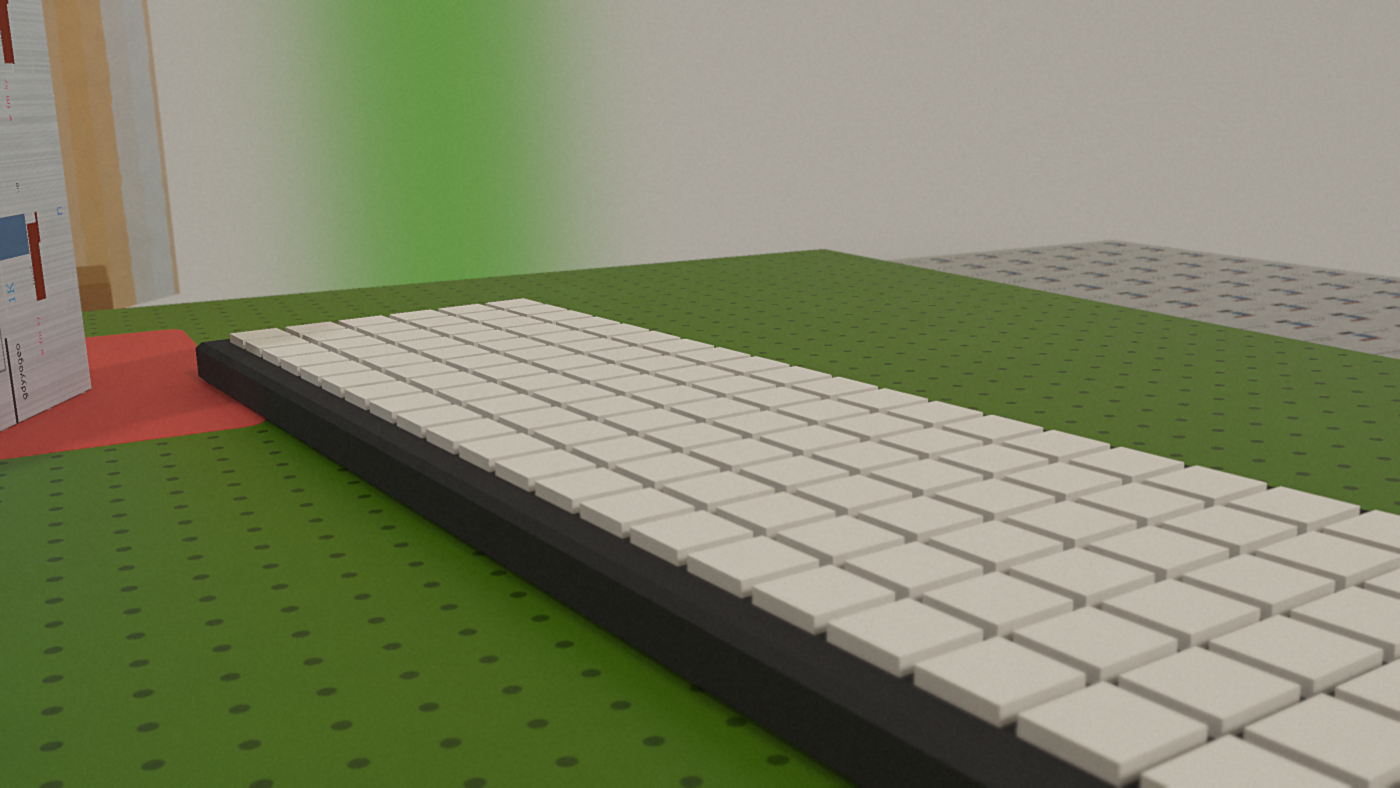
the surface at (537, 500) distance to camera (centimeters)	27.8
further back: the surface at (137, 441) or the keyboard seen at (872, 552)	surface at (137, 441)
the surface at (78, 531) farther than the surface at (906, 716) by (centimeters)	13.4
